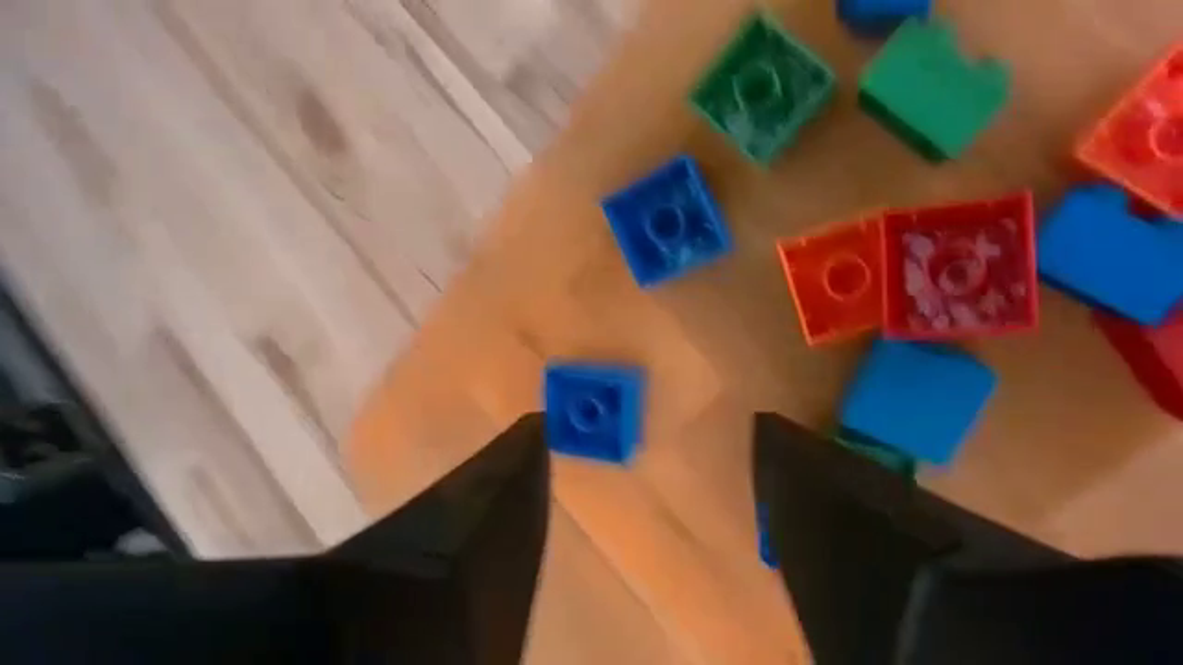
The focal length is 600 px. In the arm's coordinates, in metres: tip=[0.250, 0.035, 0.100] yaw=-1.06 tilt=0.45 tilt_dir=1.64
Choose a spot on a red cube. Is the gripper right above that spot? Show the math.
Red cube: pixel (958, 248)
Where the gripper would land: (761, 338)
Offset right in the image ≈ 0.054 m
Offset up in the image ≈ 0.033 m
Image right, in the arm's axes = (cos(yaw), sin(yaw)) = (cos(-1.06), sin(-1.06)) = (0.489, -0.872)
Image up, in the arm's axes = (-sin(yaw), cos(yaw)) = (0.872, 0.489)
Move = offset right * image right + offset up * image up = 0.054 * (0.489, -0.872) + 0.033 * (0.872, 0.489) = (0.055, -0.031) m
Target = tip + move = (0.250, 0.035) + (0.055, -0.031) = (0.305, 0.004) m
Distance to move = sqrt(0.055^2 + (-0.031)^2) = 0.063 m
Lined up (within 0.02 m)? 0.063 >= 0.02, so no
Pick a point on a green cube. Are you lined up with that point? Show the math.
Green cube: pixel (766, 85)
Where the gripper would land: (761, 338)
Offset right in the image ≈ 0.000 m
Offset up in the image ≈ 0.080 m
Image right, in the arm's axes = (cos(yaw), sin(yaw)) = (cos(-1.06), sin(-1.06)) = (0.489, -0.872)
Image up, in the arm's axes = (-sin(yaw), cos(yaw)) = (0.872, 0.489)
Move = offset right * image right + offset up * image up = 0.000 * (0.489, -0.872) + 0.080 * (0.872, 0.489) = (0.070, 0.039) m
Target = tip + move = (0.250, 0.035) + (0.070, 0.039) = (0.320, 0.074) m
Distance to move = sqrt(0.070^2 + 0.039^2) = 0.080 m
Lined up (within 0.02 m)? 0.080 >= 0.02, so no
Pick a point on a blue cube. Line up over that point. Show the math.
Blue cube: pixel (662, 213)
Where the gripper would land: (761, 338)
Offset right in the image ≈ -0.030 m
Offset up in the image ≈ 0.042 m
Image right, in the arm's axes = (cos(yaw), sin(yaw)) = (cos(-1.06), sin(-1.06)) = (0.489, -0.872)
Image up, in the arm's axes = (-sin(yaw), cos(yaw)) = (0.872, 0.489)
Move = offset right * image right + offset up * image up = -0.030 * (0.489, -0.872) + 0.042 * (0.872, 0.489) = (0.022, 0.047) m
Target = tip + move = (0.250, 0.035) + (0.022, 0.047) = (0.272, 0.082) m
Distance to move = sqrt(0.022^2 + 0.047^2) = 0.052 m
Lined up already (within 0.02 m)? 0.052 >= 0.02, so no
